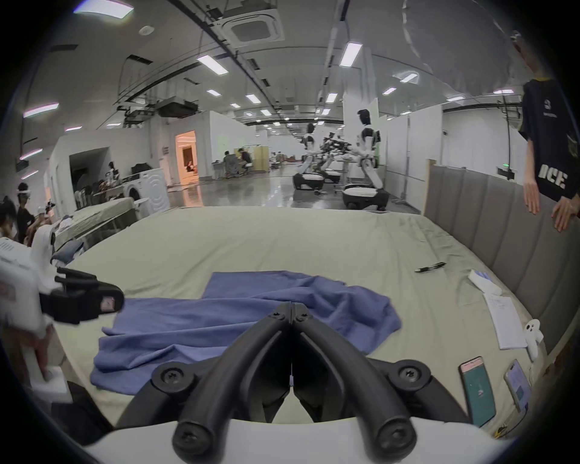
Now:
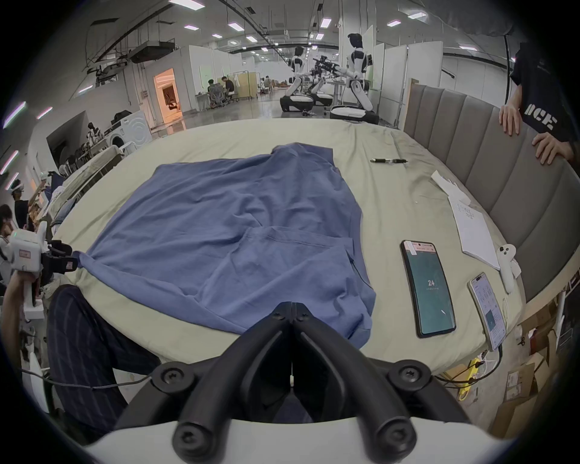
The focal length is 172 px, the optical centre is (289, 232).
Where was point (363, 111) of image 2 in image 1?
[375, 190]
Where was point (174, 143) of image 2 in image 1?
[194, 223]
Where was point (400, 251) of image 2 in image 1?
[458, 373]
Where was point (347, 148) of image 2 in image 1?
[390, 256]
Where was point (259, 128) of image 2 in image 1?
[290, 223]
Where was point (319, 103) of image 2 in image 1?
[329, 180]
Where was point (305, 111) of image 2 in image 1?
[317, 190]
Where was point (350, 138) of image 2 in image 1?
[387, 239]
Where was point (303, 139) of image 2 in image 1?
[343, 244]
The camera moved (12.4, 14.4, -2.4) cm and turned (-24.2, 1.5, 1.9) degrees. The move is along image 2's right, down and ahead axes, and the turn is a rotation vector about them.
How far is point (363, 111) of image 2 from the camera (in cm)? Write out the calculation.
Match in image 1: (375, 190)
Lens distortion: too large to triangulate
Depth ≈ 188.5 cm
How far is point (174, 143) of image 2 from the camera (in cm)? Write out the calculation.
Match in image 1: (194, 223)
Lens distortion: too large to triangulate
Depth ≈ 75.5 cm
